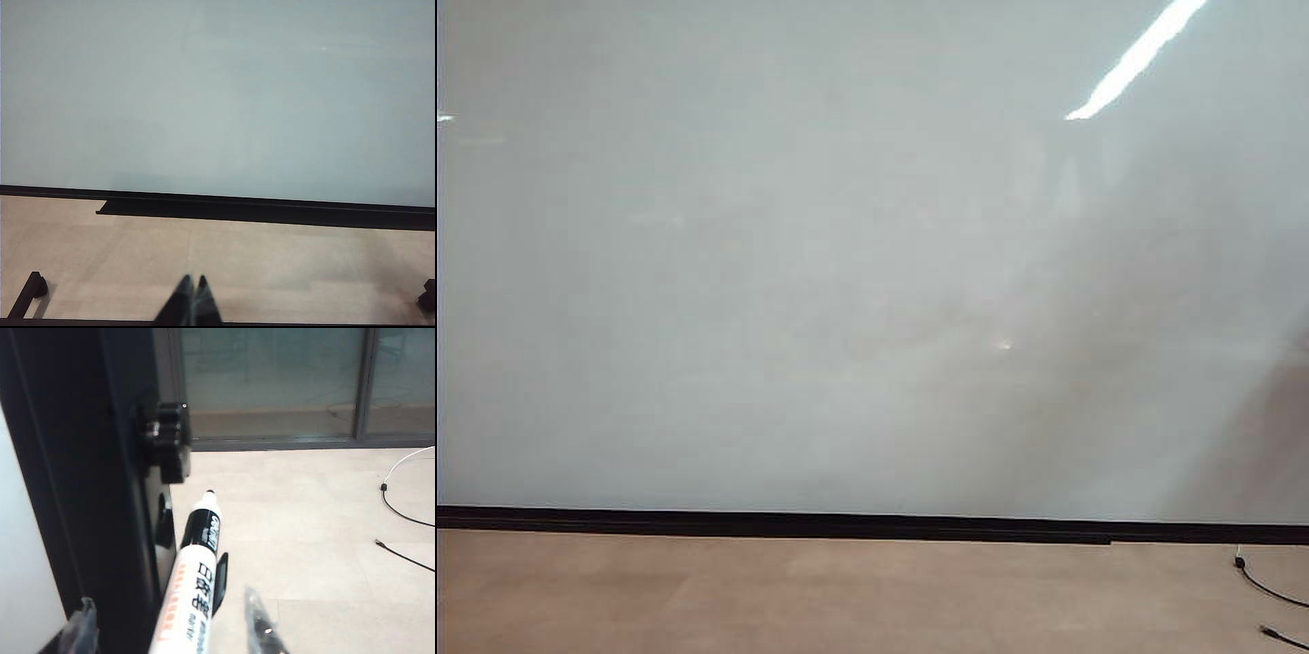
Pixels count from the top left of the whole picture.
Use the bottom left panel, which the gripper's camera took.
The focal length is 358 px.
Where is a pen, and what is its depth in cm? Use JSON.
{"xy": [191, 592], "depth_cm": 10.6}
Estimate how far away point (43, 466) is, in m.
0.088
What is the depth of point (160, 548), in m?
0.107
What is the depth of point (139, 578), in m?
0.099
